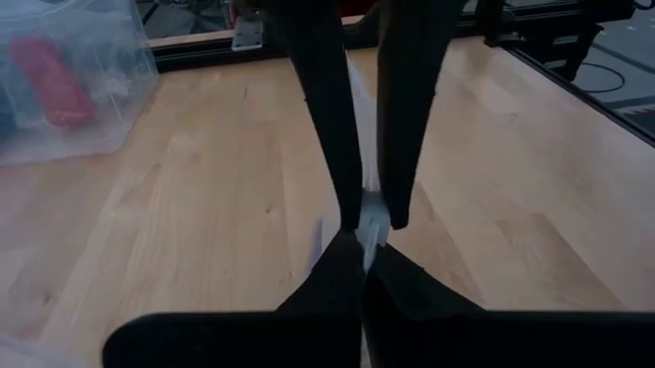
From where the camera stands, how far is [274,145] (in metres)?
0.366

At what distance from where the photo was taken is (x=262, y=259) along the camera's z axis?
0.838 feet

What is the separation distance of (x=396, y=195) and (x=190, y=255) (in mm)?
224

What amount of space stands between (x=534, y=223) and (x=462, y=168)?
0.082 metres

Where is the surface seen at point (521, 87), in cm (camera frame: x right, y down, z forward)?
(25.4, -13.2, 43.6)

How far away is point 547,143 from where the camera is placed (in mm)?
344

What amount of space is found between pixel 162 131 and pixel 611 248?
458mm

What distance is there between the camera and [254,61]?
21.25 inches

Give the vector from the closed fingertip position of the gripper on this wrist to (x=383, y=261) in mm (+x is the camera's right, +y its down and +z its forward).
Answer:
(3, -1, -29)

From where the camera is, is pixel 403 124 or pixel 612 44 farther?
pixel 612 44

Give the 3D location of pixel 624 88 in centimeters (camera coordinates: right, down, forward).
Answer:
(169.4, -56.6, 188.0)

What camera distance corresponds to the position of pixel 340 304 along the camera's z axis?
60 millimetres

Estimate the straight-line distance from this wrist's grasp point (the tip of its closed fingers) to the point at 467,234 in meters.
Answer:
0.183

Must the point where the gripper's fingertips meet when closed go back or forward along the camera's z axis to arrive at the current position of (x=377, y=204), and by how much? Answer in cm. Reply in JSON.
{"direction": "back", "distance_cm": 2.3}

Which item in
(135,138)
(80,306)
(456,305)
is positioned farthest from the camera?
(135,138)

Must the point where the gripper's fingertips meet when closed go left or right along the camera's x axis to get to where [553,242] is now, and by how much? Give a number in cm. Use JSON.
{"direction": "right", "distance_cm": 16.2}

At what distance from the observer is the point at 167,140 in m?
0.385

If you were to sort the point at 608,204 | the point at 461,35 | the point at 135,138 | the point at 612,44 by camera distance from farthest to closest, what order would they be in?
the point at 612,44, the point at 461,35, the point at 135,138, the point at 608,204

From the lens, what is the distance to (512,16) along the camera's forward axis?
57.1 centimetres

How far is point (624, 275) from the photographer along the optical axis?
22.9cm

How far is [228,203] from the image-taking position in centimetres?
30.2

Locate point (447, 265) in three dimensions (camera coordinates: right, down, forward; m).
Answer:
(0.087, 0.058, 0.243)

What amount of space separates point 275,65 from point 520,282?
450 mm

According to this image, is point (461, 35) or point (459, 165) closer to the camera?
point (459, 165)

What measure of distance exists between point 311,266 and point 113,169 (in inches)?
9.92

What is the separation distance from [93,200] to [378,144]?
334mm

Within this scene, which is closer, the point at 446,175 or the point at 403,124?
the point at 403,124
